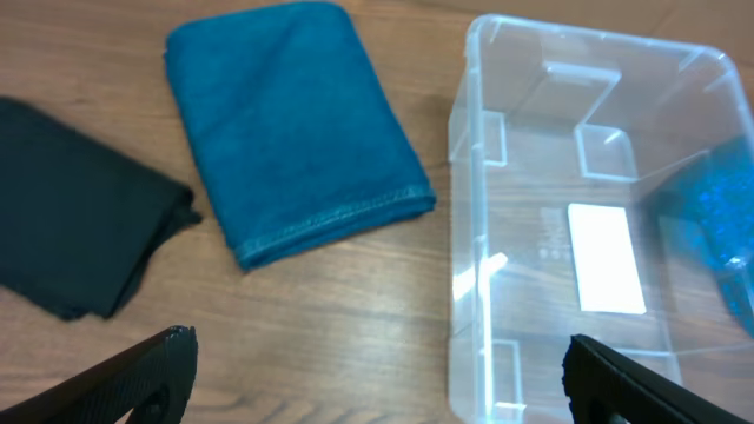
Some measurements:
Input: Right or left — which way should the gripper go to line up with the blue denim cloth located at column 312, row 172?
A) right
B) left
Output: B)
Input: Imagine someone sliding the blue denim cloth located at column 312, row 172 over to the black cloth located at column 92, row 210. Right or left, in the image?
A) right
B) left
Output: B)
